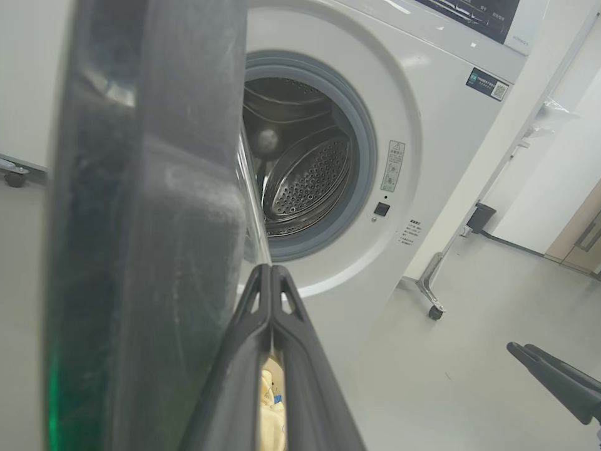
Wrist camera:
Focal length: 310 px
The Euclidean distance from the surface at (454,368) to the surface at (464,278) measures 92.5 cm.
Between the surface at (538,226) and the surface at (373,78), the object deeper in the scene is the surface at (538,226).
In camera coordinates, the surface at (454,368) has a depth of 102.2 cm.
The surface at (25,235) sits 75.9 cm from the camera.
